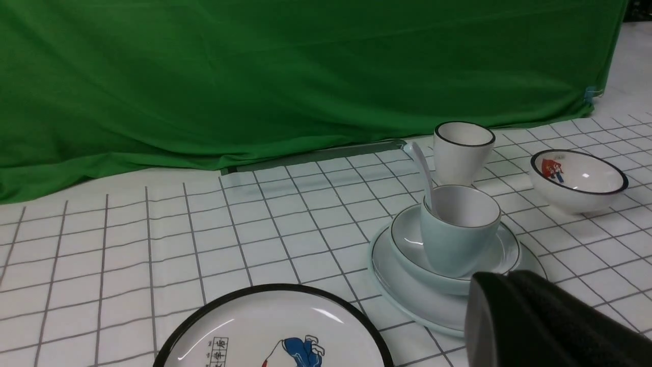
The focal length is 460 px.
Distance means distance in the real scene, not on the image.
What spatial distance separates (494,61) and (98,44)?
0.59 m

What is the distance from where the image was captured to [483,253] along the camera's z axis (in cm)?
45.8

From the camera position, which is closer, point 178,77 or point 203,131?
point 178,77

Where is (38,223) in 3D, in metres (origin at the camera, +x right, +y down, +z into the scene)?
(-0.341, 0.041, 0.545)

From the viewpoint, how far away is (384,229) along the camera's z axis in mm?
521

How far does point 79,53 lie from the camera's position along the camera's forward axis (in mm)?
571

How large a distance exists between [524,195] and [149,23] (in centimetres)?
54.0

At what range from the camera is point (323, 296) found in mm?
429

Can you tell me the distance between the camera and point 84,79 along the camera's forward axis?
1.931ft

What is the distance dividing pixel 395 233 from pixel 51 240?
0.38m

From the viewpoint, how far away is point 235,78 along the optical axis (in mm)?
640

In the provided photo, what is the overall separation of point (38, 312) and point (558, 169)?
64.2cm

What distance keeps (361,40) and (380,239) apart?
0.32 meters

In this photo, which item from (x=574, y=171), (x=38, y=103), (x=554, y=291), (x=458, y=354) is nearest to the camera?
(x=554, y=291)

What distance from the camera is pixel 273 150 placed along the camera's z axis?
0.68m

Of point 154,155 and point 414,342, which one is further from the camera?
point 154,155

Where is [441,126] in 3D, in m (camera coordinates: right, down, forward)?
(0.156, -0.085, 0.627)

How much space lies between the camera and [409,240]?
0.49m

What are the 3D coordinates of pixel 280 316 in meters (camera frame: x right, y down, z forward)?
(-0.043, 0.118, 0.426)

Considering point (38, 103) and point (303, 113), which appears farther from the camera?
point (303, 113)

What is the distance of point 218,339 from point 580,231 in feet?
1.46

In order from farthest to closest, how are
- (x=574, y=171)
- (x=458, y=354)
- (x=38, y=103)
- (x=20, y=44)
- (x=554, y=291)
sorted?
(x=574, y=171), (x=38, y=103), (x=20, y=44), (x=458, y=354), (x=554, y=291)

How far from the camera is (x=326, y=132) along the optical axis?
0.72 meters
